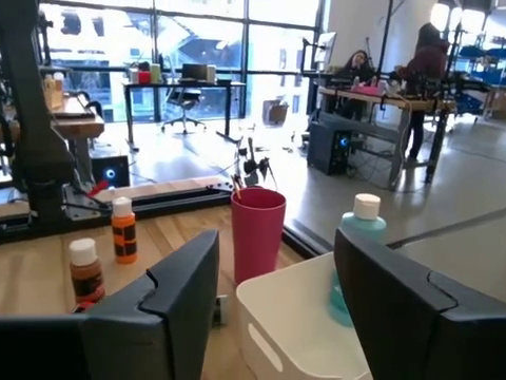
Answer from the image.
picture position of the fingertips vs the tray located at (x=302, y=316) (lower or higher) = higher
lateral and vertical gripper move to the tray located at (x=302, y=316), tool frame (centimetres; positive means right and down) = [+5, +25]
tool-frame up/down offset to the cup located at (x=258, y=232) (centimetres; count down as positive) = +16
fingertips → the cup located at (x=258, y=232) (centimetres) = 35
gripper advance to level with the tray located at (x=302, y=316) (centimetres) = 25
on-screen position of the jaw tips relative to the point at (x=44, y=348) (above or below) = above
